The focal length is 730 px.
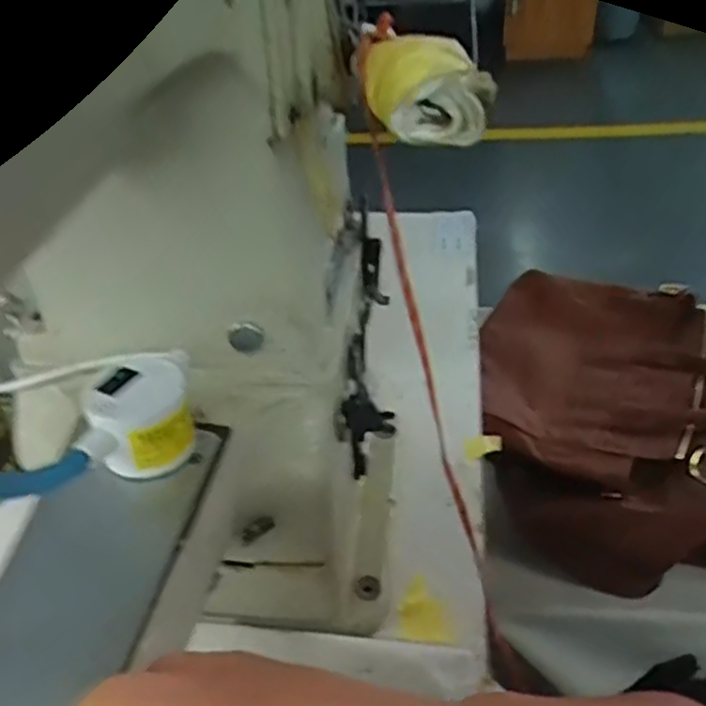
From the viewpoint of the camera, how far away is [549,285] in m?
0.78

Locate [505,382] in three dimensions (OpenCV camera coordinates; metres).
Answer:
(0.148, 0.029, 0.706)

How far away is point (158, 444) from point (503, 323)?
562mm

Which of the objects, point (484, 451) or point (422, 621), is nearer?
point (422, 621)

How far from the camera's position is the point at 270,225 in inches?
10.70

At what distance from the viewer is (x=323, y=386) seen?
312 millimetres

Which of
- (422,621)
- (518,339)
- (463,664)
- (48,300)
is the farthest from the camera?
(518,339)

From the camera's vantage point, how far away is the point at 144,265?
0.28m

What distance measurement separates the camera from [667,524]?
0.56m

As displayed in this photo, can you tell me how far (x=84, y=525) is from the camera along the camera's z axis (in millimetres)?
258

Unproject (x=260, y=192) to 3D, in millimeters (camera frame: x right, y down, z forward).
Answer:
(-34, -58, 264)

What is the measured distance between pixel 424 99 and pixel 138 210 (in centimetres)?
11.3

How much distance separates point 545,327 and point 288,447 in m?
0.52

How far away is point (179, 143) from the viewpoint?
255mm

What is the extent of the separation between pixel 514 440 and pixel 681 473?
136 millimetres

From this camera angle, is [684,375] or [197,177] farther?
[684,375]

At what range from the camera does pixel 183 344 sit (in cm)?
30.1

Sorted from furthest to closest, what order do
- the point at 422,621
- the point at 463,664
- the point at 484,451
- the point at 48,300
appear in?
1. the point at 484,451
2. the point at 422,621
3. the point at 463,664
4. the point at 48,300

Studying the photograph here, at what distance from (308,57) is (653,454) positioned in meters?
0.48

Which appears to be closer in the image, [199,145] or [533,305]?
[199,145]

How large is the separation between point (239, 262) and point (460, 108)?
102 mm

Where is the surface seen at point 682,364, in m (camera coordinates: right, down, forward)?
(0.331, 0.012, 0.729)

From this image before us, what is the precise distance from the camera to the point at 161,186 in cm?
26.6
